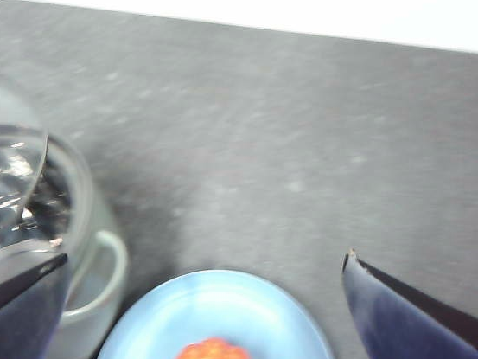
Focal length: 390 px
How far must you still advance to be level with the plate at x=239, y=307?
Roughly 192 mm ahead of the tips.
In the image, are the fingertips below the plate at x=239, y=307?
No.
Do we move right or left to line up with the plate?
Should be right.
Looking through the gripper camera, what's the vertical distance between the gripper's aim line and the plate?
Should be 168 mm down.
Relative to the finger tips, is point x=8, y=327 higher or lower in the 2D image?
Point x=8, y=327 is lower in the 2D image.
